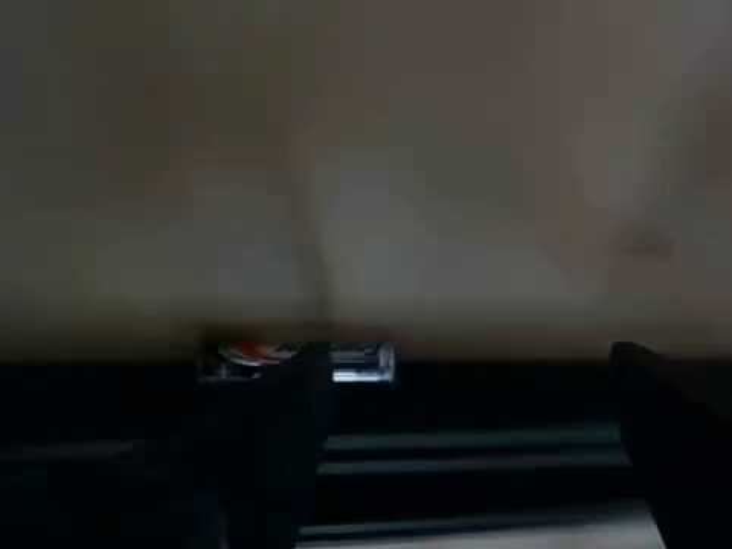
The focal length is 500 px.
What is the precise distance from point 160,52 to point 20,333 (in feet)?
0.258

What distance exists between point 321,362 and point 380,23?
61mm

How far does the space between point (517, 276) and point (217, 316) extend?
0.066 metres

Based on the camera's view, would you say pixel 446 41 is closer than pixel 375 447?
Yes

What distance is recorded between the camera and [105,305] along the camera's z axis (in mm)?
110

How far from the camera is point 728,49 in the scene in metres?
0.069

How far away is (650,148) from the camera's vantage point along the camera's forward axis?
0.081m

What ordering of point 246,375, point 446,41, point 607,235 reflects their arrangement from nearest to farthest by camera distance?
point 446,41, point 607,235, point 246,375

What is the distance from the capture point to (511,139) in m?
0.081

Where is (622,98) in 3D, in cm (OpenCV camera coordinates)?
(4.1, -2.8, 7.5)

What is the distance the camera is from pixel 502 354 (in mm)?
124

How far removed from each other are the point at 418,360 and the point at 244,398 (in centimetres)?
5.5

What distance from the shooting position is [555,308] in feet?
0.367

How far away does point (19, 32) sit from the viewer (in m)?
0.071

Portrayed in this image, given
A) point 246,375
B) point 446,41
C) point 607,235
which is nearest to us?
point 446,41

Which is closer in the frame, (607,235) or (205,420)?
(205,420)

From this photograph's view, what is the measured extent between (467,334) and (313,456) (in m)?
0.046

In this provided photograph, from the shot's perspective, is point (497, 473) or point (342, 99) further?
point (497, 473)

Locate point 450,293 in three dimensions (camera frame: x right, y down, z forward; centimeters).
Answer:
(1.9, 0.4, 10.8)

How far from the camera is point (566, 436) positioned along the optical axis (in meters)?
0.123

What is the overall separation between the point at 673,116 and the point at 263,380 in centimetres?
8.2

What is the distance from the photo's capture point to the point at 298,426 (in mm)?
86

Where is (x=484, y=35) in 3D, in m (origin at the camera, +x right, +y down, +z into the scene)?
(0.017, -0.034, 0.069)
